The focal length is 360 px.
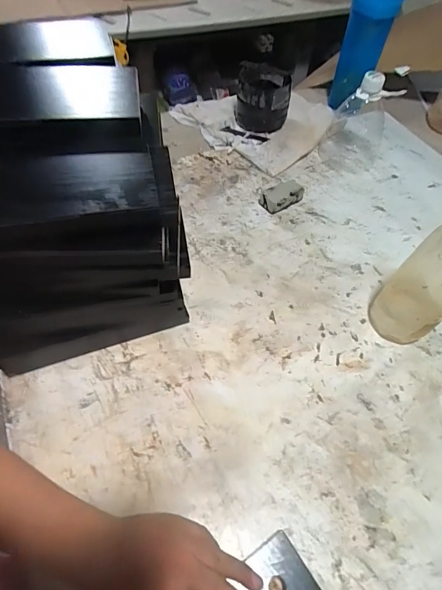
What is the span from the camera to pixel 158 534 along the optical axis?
0.966ft

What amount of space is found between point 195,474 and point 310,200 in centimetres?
45.7

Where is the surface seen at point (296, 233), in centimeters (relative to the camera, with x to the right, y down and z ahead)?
(12.1, -9.8, 57.4)

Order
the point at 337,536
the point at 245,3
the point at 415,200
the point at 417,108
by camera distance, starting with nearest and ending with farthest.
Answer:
1. the point at 337,536
2. the point at 415,200
3. the point at 417,108
4. the point at 245,3

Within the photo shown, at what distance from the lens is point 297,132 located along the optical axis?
0.706 m

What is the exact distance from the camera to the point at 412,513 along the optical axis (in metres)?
0.360

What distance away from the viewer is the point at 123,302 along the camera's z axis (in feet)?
1.239

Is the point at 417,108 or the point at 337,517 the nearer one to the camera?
the point at 337,517

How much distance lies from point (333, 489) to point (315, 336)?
175 millimetres

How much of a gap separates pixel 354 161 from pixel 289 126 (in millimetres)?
149

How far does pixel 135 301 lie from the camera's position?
0.381m

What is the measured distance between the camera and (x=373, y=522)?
352mm

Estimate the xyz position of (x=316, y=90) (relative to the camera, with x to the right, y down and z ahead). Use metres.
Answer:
(0.223, -0.478, 0.844)

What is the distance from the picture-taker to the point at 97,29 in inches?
18.15

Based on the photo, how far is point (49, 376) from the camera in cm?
41.5

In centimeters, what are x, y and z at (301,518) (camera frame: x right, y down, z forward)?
(7.8, 21.6, 35.0)

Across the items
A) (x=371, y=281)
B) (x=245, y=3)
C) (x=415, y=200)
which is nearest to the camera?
(x=371, y=281)

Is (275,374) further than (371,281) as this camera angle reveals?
No

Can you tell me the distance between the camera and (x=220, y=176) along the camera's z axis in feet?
2.086

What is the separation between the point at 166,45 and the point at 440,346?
3.993 ft

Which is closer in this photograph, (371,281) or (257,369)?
(257,369)

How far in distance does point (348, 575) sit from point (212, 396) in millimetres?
206

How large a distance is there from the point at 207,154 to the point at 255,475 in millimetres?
538
